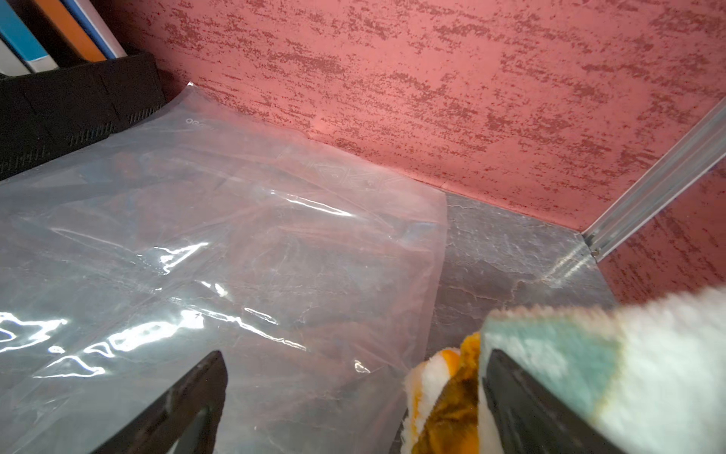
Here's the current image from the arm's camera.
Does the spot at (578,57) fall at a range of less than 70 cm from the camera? Yes.
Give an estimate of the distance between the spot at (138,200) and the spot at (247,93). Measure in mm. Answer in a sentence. The spot at (138,200) and the spot at (247,93) are 253 mm apart.
